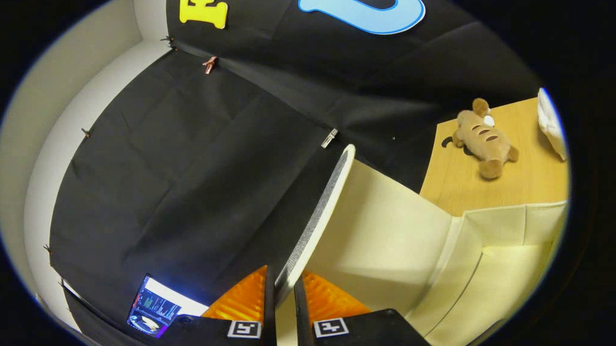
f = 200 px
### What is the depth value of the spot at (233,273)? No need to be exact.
25 inches

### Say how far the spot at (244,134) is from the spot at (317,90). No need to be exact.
15 inches

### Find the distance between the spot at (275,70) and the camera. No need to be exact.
31 inches

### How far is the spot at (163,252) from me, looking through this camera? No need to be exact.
23 inches

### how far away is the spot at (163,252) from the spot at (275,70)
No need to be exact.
40 inches

